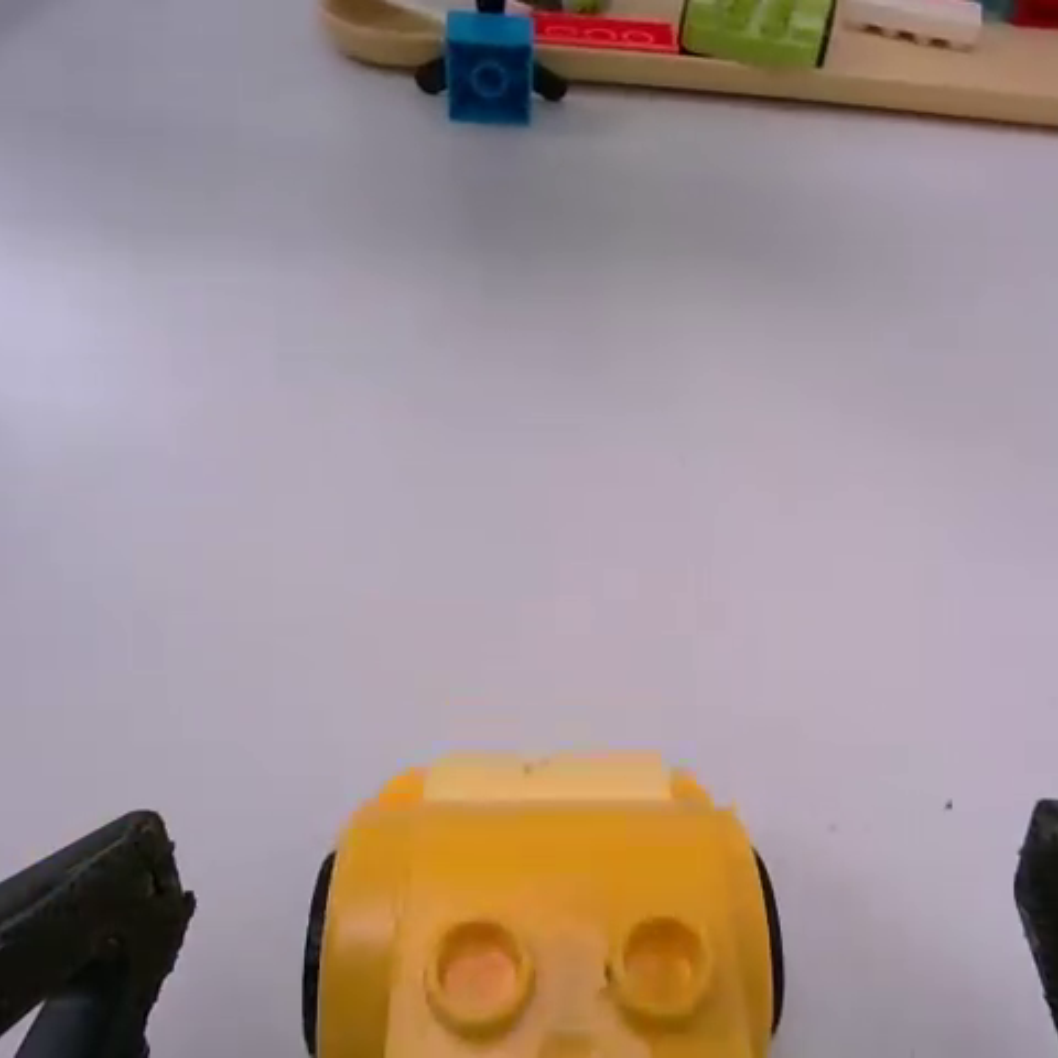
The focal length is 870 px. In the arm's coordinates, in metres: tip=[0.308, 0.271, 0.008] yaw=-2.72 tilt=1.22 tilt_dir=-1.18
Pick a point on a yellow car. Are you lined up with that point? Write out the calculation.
Yellow car: at (547, 915)
Where the gripper would land if it went straight down: (599, 856)
Error right in the picture ~ -0.006 m
Error up in the picture ~ -0.007 m
Picture right, in the arm's axes = (cos(yaw), sin(yaw)) = (cos(-2.72), sin(-2.72)) = (-0.912, -0.409)
Picture up, in the arm's axes = (-sin(yaw), cos(yaw)) = (0.409, -0.912)
Move = error right * picture right + error up * picture up = -0.006 * (-0.912, -0.409) + (-0.007) * (0.409, -0.912) = (0.003, 0.009) m
Target = tip + move = (0.308, 0.271) + (0.003, 0.009) = (0.311, 0.280) m
Length of the move = sqrt(0.003**2 + 0.009**2) = 0.009 m
Lined up (within 0.02 m)? 0.009 < 0.02, so yes
